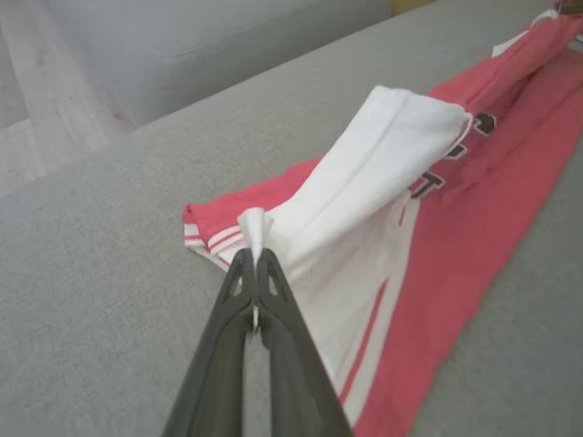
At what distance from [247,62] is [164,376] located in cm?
49.2

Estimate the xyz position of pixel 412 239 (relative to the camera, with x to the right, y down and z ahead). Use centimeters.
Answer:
(8.5, 1.5, 22.2)

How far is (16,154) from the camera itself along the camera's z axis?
75.0 cm

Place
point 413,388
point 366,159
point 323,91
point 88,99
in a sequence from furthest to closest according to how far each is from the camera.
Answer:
point 88,99
point 323,91
point 413,388
point 366,159

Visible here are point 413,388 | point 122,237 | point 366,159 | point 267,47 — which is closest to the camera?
point 366,159

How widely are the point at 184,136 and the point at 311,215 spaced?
0.215 metres

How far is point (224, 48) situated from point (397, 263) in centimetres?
43.9

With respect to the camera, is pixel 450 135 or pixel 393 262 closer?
pixel 450 135

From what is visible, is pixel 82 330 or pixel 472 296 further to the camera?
pixel 472 296

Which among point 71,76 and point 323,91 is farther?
point 71,76

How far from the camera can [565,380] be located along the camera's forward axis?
18.8cm

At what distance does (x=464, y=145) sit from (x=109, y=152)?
13.13 inches

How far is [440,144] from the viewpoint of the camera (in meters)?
0.155

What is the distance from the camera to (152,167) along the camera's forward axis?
264 millimetres

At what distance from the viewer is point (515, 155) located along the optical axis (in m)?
0.267

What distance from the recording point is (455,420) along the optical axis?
170 millimetres

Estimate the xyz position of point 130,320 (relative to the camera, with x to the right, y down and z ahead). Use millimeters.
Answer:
(-108, 68, 184)

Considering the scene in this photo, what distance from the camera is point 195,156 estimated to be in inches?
10.67

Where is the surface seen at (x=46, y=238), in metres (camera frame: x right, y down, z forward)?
(-0.203, 0.016, 0.220)

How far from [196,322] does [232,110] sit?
22.7cm

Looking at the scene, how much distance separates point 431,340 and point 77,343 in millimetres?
226

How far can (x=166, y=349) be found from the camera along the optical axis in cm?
17.5

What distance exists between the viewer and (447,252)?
0.220 meters
